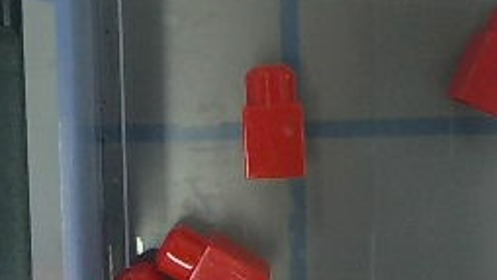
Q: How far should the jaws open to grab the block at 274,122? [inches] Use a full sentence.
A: A gripper closing on the block at 274,122 needs an opening of about 1.2 in.
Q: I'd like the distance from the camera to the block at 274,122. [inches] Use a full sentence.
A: From where the picture was taken, the block at 274,122 is about 18.0 in away.
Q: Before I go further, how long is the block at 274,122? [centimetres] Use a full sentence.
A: The span of the block at 274,122 along its longest direction is 5.9 cm.
